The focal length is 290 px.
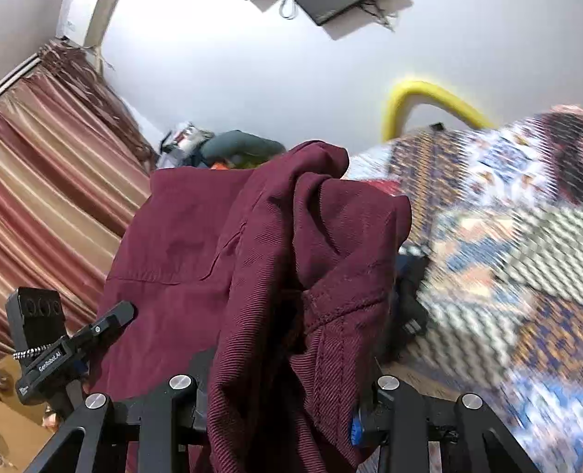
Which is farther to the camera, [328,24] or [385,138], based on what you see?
[385,138]

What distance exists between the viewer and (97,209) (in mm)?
1491

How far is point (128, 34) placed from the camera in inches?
49.56

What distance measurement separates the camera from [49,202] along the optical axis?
126.2 centimetres

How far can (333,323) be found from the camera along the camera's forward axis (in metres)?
0.087

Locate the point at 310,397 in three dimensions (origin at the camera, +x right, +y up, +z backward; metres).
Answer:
(0.006, -0.049, -0.078)

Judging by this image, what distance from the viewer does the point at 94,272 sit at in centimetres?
141.4

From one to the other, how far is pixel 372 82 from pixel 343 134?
14.37 inches

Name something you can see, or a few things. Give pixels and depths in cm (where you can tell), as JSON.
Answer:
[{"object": "maroon garment", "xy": [270, 276], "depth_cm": 9.5}, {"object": "yellow hoop", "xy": [423, 96]}, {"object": "patterned bedspread", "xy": [543, 285]}]

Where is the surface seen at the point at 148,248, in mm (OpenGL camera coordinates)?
(-116, -8, -212)

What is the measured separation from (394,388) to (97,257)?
5.990 feet

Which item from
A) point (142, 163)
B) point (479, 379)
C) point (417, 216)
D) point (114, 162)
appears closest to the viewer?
point (479, 379)

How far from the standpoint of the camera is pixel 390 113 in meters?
1.230

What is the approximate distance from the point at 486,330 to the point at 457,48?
1.126m

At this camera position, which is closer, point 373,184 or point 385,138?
point 373,184

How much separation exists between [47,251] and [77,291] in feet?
1.033

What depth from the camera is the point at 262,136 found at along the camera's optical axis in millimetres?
1674

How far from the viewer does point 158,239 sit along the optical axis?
0.687 ft
